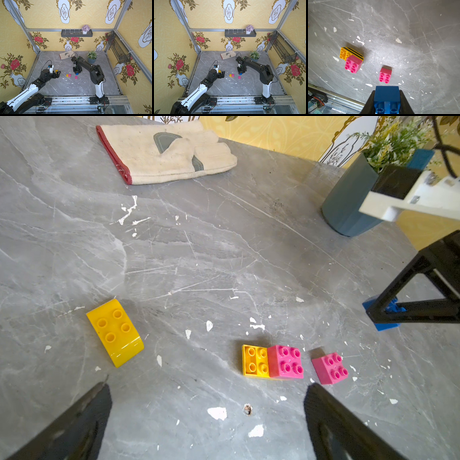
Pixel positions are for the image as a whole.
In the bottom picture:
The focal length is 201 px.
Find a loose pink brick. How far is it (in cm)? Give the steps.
Location: (329, 368)
Edges: (317, 374), (342, 363)
Size in the image = sqrt((342 - 317)^2 + (374 - 363)^2) = 27 px
True size: about 3.6 cm
Depth = focal length * true size / size in the image = 201 * 3.6 / 27 = 26.8 cm
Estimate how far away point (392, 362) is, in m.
0.337
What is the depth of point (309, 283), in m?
0.355
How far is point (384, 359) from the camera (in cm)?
33.3
